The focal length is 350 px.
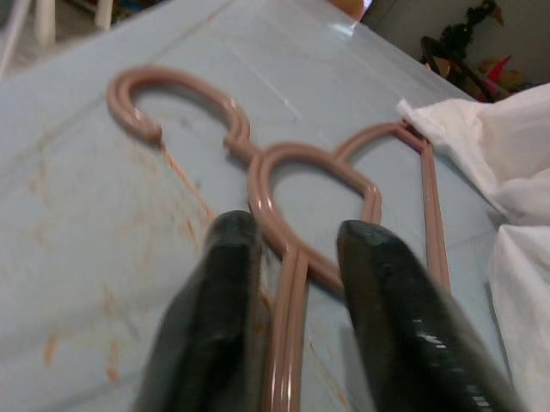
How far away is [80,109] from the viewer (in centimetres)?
13.4

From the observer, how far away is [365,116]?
28.8 cm

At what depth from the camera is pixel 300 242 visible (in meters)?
0.12

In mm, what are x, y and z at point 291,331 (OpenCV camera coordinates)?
(4, 36, 99)

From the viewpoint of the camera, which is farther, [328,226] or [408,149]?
[408,149]

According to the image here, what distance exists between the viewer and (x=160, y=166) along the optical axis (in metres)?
0.13

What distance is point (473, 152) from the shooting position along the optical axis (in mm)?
312

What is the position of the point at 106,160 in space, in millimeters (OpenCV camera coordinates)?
(-60, -16, 122)

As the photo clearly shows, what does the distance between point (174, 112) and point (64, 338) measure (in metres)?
0.11

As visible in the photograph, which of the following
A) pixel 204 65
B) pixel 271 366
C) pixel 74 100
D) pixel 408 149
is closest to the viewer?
pixel 271 366

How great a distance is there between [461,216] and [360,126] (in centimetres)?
9.6

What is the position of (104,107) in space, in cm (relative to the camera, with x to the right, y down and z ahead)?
(-7.0, -4.0, 14.0)

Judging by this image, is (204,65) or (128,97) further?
(204,65)

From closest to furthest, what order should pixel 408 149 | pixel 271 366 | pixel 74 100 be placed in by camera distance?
pixel 271 366 → pixel 74 100 → pixel 408 149

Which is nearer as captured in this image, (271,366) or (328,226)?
(271,366)

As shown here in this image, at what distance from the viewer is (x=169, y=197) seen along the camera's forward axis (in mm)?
124

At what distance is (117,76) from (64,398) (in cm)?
12.6

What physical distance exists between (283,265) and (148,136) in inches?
2.87

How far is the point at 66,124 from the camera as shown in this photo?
12.5cm

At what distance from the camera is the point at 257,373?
0.296 ft

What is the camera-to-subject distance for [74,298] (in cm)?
8.7

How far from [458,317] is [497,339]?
11.9 centimetres

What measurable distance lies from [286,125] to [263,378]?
5.79 inches
